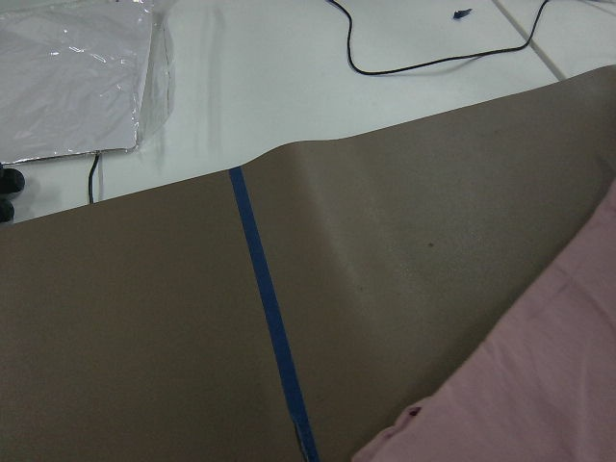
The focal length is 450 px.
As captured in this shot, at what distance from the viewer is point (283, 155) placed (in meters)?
0.365

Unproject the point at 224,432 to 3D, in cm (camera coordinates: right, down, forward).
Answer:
(-4.9, 11.7, 26.3)

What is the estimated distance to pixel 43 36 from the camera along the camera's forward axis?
61.9 centimetres

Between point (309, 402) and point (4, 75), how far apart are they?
60.2 cm

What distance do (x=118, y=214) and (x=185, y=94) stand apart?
27.1cm

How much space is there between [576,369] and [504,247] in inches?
3.46

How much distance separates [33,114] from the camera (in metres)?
0.554

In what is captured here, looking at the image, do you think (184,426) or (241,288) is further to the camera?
(241,288)

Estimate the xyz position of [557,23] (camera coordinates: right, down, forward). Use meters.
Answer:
(0.337, -0.284, 0.602)

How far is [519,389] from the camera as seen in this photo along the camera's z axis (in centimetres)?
26.6

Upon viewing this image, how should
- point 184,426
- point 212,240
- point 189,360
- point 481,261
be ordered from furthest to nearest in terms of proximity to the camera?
point 212,240, point 481,261, point 189,360, point 184,426

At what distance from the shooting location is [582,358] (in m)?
0.273

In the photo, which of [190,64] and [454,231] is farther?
[190,64]

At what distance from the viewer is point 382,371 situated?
27.6cm

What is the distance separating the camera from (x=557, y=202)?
1.084 feet

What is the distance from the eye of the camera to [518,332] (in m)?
0.283

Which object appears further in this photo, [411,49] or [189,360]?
[411,49]

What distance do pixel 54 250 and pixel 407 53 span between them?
0.477 meters

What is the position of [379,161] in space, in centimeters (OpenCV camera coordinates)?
(5.7, -5.8, 36.0)

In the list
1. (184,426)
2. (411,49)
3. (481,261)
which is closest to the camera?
(184,426)

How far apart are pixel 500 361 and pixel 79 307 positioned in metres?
0.280

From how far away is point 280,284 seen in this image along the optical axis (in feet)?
1.014
